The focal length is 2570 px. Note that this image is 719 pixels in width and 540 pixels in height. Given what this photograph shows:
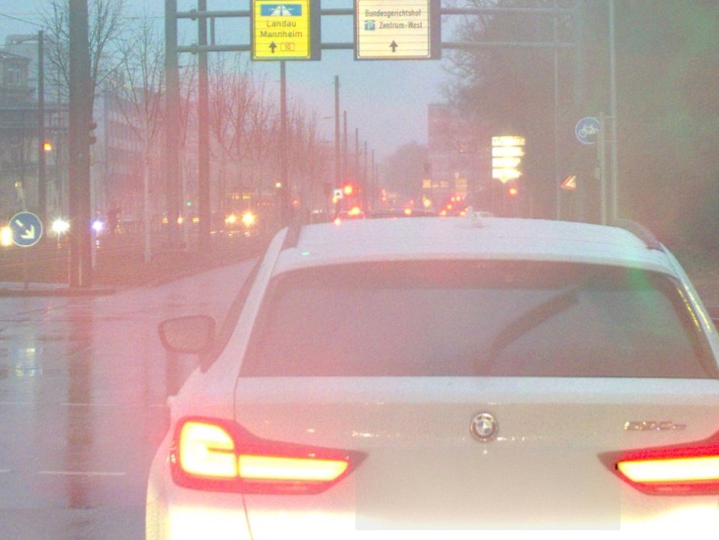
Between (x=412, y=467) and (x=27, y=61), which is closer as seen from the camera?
(x=412, y=467)

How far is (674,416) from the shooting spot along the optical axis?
254 inches

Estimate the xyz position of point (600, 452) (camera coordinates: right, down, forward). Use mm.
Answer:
(607, 455, 6468)

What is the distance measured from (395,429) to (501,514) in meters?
0.34

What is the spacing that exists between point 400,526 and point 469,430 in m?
0.30

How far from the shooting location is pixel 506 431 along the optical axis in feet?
21.2

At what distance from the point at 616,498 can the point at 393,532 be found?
0.57 metres

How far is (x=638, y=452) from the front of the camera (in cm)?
645

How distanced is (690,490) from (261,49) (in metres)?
63.1

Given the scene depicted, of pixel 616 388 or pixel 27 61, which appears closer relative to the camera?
pixel 616 388

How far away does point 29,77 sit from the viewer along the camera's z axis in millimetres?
49166

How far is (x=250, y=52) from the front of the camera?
227ft

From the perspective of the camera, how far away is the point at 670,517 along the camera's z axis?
21.3 feet

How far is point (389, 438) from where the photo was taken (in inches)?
253

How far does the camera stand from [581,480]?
6.49m

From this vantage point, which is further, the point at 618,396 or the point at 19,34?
the point at 19,34

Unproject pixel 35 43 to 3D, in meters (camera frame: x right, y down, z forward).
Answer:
(-5.61, -3.91, 44.79)

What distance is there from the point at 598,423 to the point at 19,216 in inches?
1536

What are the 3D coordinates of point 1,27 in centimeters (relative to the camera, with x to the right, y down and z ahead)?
(-680, -458, 4908)

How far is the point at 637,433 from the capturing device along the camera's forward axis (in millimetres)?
6427

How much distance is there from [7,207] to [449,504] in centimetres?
3903
